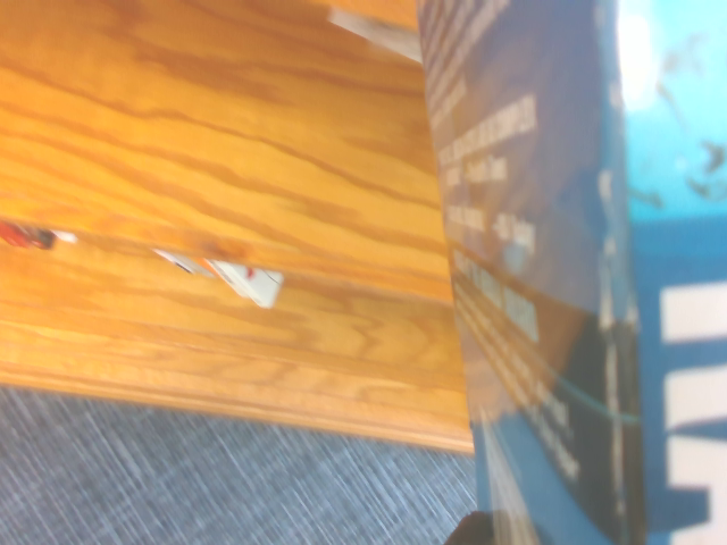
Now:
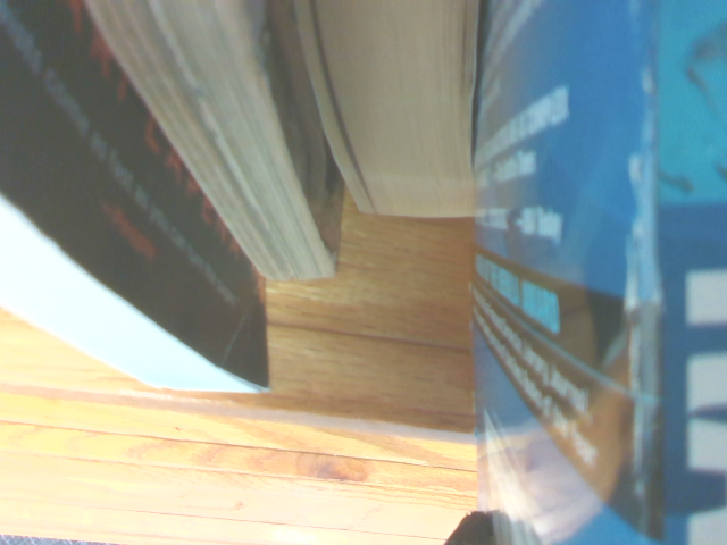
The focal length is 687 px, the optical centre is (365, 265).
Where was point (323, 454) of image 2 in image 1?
[208, 234]
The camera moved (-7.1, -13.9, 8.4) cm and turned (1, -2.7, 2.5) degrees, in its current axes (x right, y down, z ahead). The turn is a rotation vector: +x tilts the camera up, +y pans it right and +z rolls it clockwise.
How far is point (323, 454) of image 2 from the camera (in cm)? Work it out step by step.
Match in image 1: (208, 234)
Lens distortion: small
Without the rotation = (208, 234) rotated by (-1, 2.7, -2.5) degrees = (241, 252)
Parallax in y = 252 - 454 = -202 px
Pixels from centre = 252 - 265 = -13 px
Depth = (focal length * move down - pixels from centre * move ahead) / parallax = (687 * (-13.9) - (-13) * 8.4) / (-202) = (-9549.3 - (-109.2)) / (-202) = -9440.1 / (-202) = 46.7 cm
